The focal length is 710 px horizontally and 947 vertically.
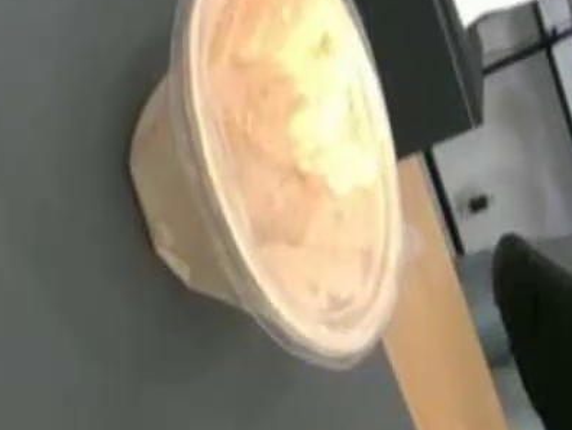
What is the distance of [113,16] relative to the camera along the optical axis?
0.312 meters

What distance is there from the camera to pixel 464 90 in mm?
565

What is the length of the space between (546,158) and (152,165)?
114.01 inches

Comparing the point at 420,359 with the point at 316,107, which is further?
the point at 420,359

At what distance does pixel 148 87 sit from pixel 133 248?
0.066 metres

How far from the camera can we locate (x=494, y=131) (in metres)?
3.000

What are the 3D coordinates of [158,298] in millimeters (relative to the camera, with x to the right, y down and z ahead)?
(-55, 27, 297)

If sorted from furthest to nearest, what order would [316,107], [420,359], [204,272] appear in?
[420,359] > [316,107] > [204,272]

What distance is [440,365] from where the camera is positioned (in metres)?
0.667

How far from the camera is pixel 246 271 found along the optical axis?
23.8 cm

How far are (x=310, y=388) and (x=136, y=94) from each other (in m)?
0.171

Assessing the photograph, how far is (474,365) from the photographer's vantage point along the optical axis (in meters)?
0.780

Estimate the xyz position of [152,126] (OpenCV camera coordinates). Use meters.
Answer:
(-0.054, -0.027, 0.282)

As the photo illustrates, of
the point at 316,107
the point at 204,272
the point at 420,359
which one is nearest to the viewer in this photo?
the point at 204,272

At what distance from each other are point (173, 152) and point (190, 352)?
0.079m

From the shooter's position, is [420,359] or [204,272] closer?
[204,272]

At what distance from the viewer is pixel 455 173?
10.195ft

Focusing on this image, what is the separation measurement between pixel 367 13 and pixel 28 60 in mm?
343

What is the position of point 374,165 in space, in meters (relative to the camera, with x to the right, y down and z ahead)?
(0.046, -0.020, 0.399)

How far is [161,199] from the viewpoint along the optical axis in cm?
27.9

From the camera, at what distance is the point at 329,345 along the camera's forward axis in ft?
0.933
